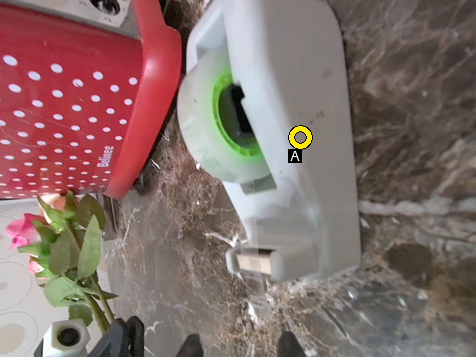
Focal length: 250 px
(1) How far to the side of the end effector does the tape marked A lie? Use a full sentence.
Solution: To be in line with the tape marked A, the fingertips should slide 0.021 m to the right.
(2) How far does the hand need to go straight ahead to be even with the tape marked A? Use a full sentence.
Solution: Counting only the direction the gripper points, the tape marked A is ahead of the jaw tips by 0.028 m.
